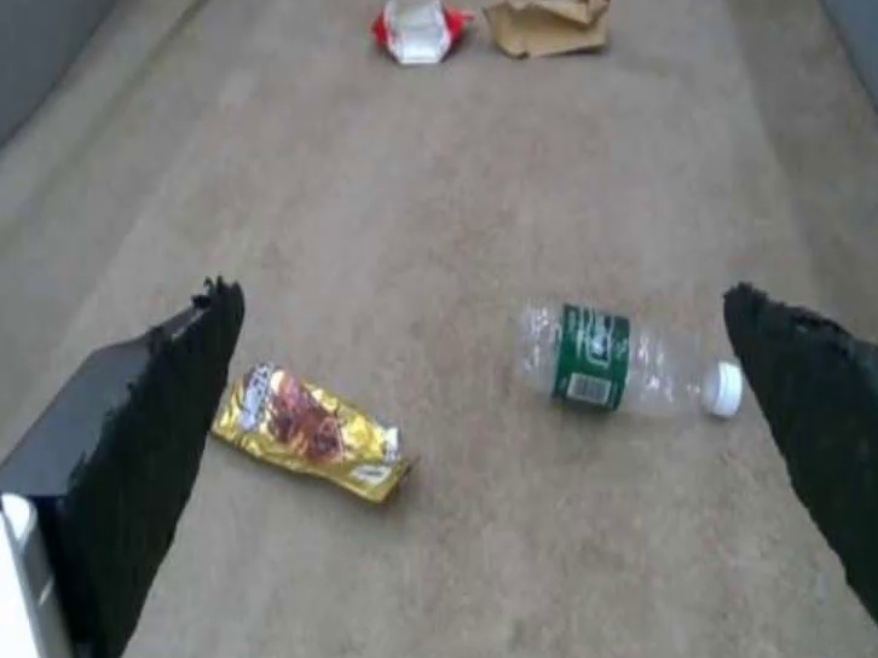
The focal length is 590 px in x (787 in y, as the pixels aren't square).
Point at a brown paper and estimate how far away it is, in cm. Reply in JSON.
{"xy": [542, 28], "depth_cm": 84.9}
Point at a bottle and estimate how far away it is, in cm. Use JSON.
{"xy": [582, 355], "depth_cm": 45.6}
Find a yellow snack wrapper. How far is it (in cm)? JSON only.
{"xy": [279, 417], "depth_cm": 52.7}
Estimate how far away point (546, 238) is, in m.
0.628
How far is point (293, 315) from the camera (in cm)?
61.3
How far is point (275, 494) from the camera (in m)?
0.490
